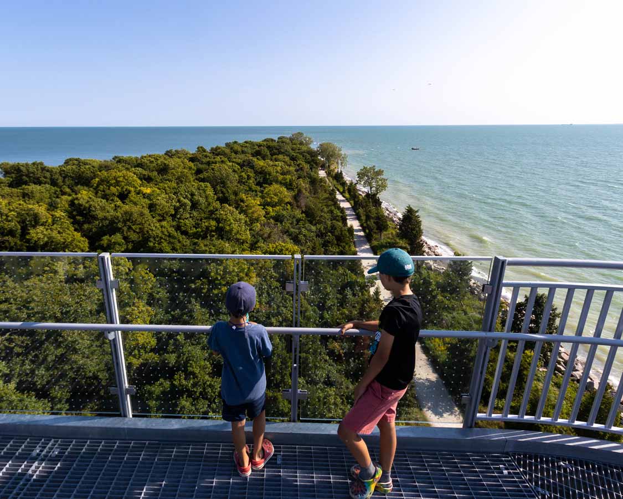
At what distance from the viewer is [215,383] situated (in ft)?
9.93

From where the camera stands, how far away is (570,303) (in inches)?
109

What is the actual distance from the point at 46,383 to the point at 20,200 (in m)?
25.5

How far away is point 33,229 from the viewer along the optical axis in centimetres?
1847

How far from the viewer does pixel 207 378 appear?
3020 mm

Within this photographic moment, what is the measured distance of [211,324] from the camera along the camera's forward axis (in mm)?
2797

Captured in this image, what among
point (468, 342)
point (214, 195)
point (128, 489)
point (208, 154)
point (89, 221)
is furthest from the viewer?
point (208, 154)

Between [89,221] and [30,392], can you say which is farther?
[89,221]

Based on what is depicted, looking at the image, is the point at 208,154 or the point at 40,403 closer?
the point at 40,403

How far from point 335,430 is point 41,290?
2.56 metres

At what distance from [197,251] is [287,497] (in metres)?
14.1

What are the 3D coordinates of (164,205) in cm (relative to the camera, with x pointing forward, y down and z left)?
(2159, -258, 872)

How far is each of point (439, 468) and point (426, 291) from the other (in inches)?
49.7

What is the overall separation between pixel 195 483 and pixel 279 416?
827mm

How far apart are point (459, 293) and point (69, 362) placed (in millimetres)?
3168

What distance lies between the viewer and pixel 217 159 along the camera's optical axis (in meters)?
36.3

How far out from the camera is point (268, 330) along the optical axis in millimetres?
2678

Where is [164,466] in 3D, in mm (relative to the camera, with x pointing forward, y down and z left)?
(2535, 1509, 1028)

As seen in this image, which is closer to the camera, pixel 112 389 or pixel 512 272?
pixel 112 389

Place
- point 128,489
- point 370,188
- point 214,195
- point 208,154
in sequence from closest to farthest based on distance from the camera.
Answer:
point 128,489
point 214,195
point 208,154
point 370,188

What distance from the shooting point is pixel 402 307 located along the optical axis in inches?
81.0

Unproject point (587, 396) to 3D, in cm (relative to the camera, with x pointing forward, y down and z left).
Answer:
(854, 344, -648)

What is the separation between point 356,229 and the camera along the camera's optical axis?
115 feet
